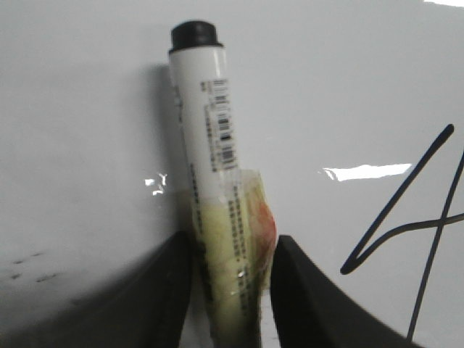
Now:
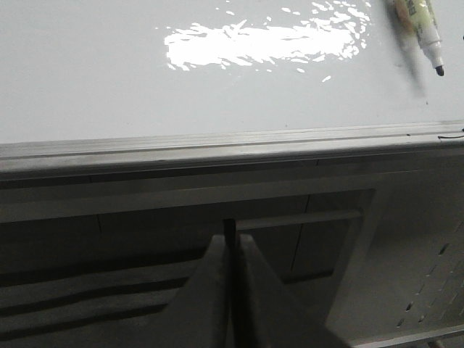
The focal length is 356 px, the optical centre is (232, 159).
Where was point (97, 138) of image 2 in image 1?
out of view
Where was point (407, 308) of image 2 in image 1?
out of view
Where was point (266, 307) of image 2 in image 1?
on the gripper
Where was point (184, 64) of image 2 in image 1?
out of view
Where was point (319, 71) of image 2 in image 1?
out of view
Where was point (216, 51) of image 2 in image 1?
out of view
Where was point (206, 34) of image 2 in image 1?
out of view
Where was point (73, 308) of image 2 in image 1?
out of view
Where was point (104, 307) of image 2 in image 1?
out of view
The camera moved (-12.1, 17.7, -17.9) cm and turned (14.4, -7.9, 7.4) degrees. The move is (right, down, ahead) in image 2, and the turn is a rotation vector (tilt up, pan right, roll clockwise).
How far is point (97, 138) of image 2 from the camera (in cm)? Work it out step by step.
In image 1: out of view, so can't triangulate
Depth ≈ 23.3 cm
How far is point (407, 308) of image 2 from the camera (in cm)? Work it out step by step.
In image 1: out of view, so can't triangulate
Depth ≈ 55.4 cm
